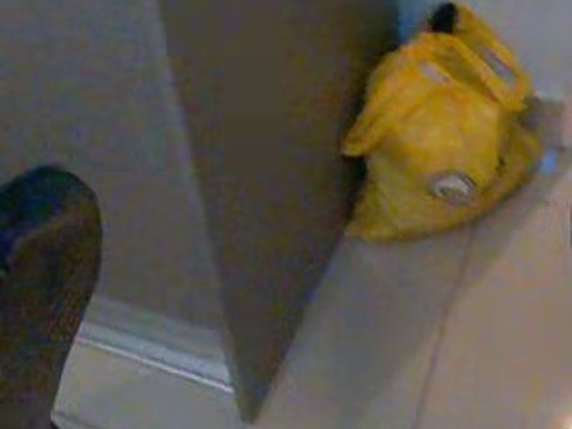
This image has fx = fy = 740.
<question>Find the yellow bag. Give the pixel, then the depth in cm.</question>
<answer>(440, 131), 90.2 centimetres</answer>
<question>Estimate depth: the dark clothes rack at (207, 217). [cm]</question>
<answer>I don't see the dark clothes rack anywhere in the frame.</answer>
<question>Can you tell how far the point at (486, 321) is from the camera? [cm]</question>
<answer>The camera is 92.5 centimetres from the point at (486, 321).</answer>
<question>For this image, determine the depth of the point at (20, 207). [cm]</question>
<answer>Approximately 8.1 centimetres.</answer>
